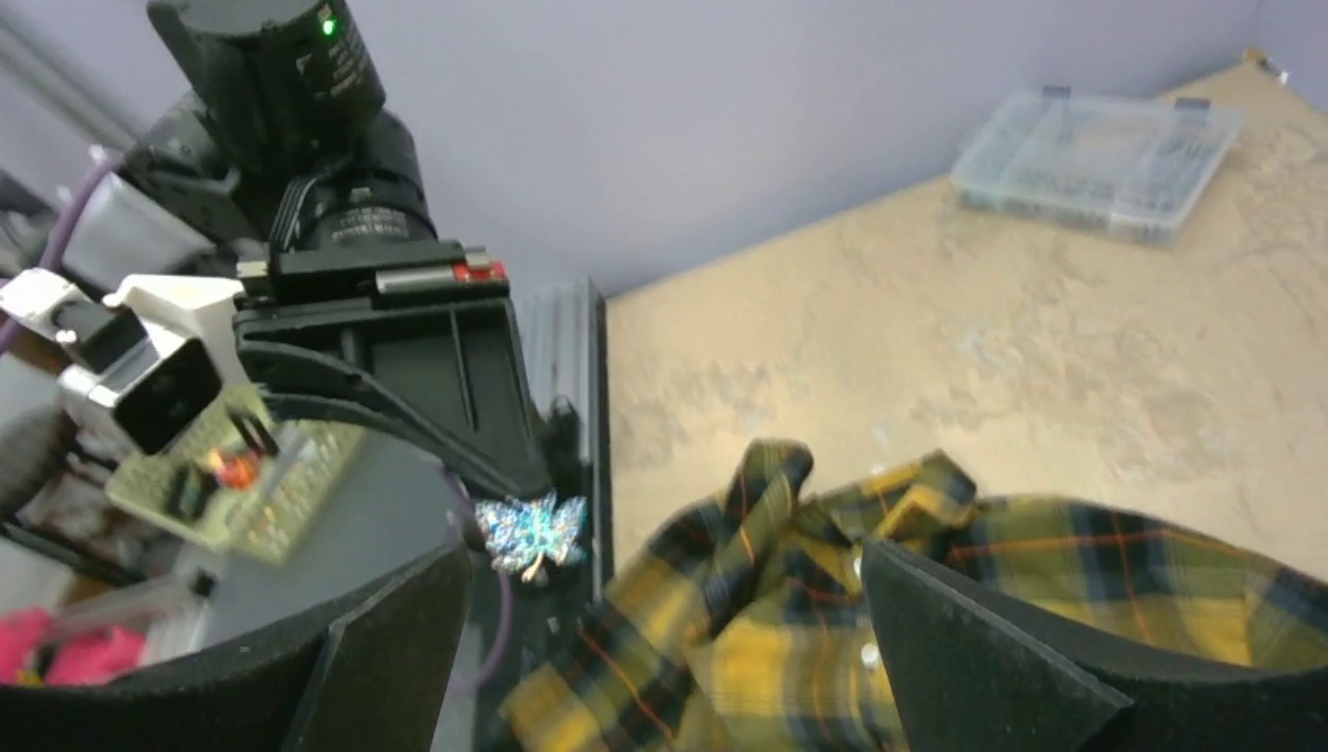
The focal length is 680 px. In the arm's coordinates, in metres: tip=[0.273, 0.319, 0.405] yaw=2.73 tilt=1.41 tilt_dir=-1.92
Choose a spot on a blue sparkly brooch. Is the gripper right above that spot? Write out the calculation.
Blue sparkly brooch: pixel (533, 528)
Where the gripper would land: below the picture
Error right in the picture ≈ -0.088 m
Error up in the picture ≈ 0.060 m
Picture right, in the arm's axes = (cos(yaw), sin(yaw)) = (cos(2.73), sin(2.73)) = (-0.916, 0.400)
Picture up, in the arm's axes = (-sin(yaw), cos(yaw)) = (-0.400, -0.916)
Move = error right × picture right + error up × picture up = -0.088 × (-0.916, 0.400) + 0.060 × (-0.400, -0.916) = (0.057, -0.090) m
Target = tip + move = (0.273, 0.319) + (0.057, -0.090) = (0.330, 0.229) m
Length of the move = √(0.057² + (-0.090)²) = 0.107 m
Lined up (within 0.02 m)? 0.107 ≥ 0.02, so no
